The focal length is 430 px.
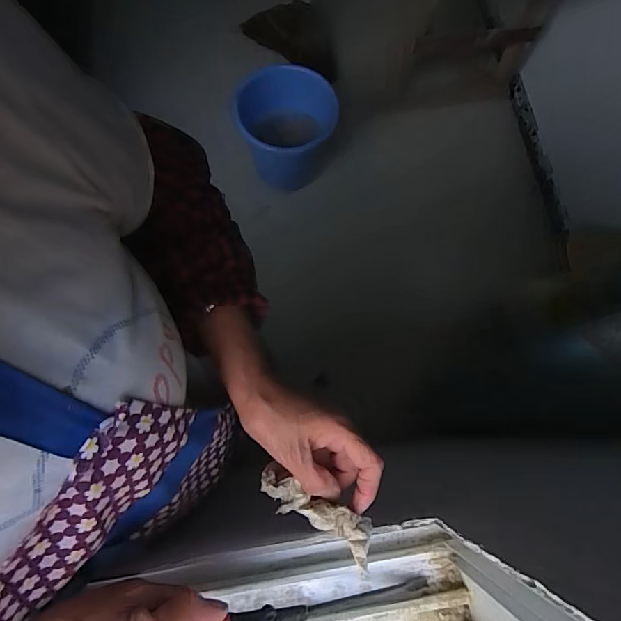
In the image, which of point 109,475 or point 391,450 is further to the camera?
point 391,450

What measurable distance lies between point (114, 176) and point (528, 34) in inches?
58.59

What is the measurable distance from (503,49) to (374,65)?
42.3 centimetres

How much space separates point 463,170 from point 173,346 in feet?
5.266

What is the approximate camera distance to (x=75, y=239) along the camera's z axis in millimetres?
208

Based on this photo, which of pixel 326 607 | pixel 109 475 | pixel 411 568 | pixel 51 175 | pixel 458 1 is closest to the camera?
pixel 51 175

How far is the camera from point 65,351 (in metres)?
0.196

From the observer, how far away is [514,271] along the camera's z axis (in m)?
1.409

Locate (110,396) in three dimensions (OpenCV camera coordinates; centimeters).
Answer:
(-10.0, 4.3, 21.2)

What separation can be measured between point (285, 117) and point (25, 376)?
1.309 meters

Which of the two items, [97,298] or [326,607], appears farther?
[326,607]

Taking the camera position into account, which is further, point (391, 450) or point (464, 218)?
point (464, 218)

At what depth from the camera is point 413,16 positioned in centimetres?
134.1

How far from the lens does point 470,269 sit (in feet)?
5.049

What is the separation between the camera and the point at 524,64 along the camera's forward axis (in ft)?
4.544

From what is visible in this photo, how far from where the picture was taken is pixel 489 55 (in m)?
1.360

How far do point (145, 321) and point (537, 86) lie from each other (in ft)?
5.352

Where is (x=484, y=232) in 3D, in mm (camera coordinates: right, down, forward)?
(639, -288, 1565)

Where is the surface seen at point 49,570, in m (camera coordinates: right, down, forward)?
(-0.142, 0.141, 0.231)

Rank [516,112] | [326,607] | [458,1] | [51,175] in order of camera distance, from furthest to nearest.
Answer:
[516,112]
[458,1]
[326,607]
[51,175]

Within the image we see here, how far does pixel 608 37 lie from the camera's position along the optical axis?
47.96 inches

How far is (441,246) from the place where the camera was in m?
1.610

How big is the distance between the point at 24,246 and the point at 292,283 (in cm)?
144.3
